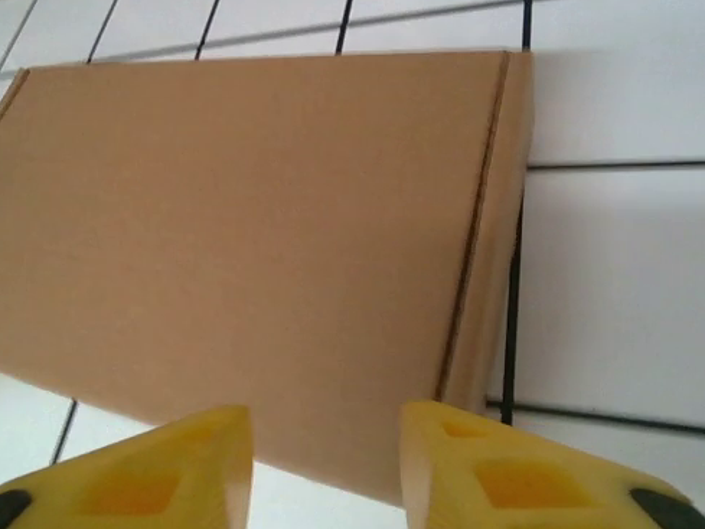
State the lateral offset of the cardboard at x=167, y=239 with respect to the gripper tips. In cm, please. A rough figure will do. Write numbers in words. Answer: left by six centimetres
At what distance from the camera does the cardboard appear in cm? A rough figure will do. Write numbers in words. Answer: twenty-four centimetres
